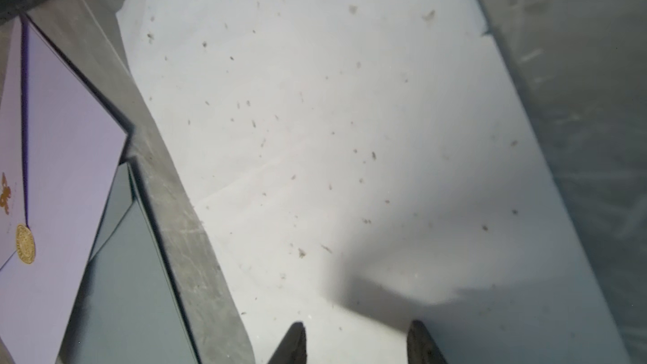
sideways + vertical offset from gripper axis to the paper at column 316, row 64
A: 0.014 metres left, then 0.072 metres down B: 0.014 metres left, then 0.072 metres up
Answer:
B: 0.014 metres left, then 0.072 metres up
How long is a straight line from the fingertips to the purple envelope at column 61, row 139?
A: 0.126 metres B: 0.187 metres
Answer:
B: 0.187 metres
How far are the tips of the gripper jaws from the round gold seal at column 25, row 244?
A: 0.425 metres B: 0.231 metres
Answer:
B: 0.231 metres
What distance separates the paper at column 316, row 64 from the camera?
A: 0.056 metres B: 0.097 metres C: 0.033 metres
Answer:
B: 0.097 metres
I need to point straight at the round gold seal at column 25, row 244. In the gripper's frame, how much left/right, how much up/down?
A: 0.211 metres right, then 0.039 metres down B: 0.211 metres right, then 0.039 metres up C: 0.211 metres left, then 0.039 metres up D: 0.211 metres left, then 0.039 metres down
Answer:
D: 0.211 metres left, then 0.039 metres down
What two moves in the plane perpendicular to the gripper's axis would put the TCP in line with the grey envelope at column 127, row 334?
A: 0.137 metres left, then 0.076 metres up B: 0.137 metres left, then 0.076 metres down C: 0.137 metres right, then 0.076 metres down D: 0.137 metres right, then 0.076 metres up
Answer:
B: 0.137 metres left, then 0.076 metres down
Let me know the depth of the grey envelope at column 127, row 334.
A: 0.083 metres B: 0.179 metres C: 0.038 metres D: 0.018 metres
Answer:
B: 0.179 metres
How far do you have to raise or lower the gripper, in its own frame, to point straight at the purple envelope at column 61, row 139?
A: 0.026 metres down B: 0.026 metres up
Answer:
B: 0.026 metres up
